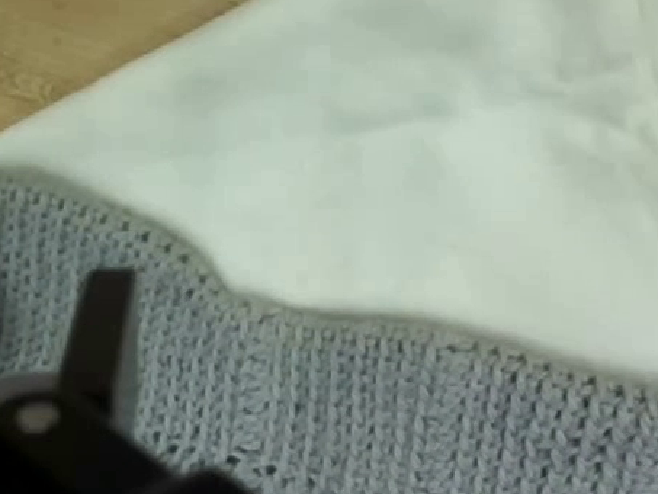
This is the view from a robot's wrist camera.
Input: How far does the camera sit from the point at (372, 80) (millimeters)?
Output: 303 mm
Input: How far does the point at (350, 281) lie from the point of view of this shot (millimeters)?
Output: 329 mm
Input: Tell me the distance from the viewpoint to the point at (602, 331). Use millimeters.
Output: 319 mm
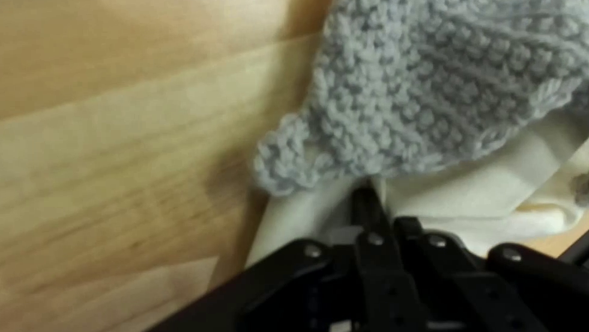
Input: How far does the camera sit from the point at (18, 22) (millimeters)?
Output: 99 mm
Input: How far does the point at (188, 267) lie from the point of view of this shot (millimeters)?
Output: 141 mm
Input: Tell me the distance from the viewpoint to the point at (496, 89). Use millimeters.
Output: 138 mm
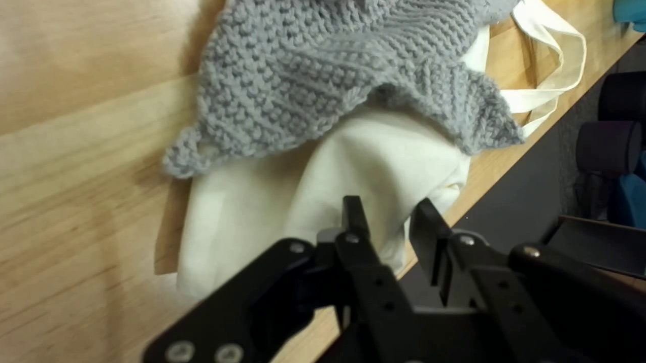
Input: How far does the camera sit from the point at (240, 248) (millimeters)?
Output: 202 mm
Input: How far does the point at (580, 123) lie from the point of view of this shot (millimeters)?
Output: 3856 mm
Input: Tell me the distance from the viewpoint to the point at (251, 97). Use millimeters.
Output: 176 mm
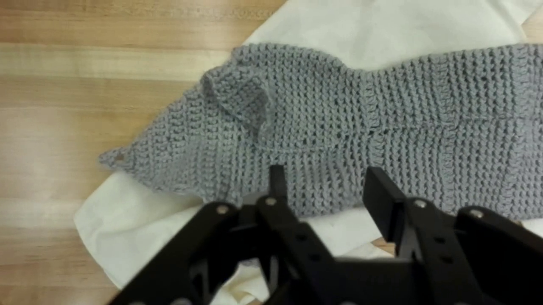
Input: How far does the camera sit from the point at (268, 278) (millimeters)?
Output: 110 mm
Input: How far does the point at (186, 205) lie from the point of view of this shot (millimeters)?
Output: 252 mm
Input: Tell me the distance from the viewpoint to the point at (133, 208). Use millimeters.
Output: 255 mm
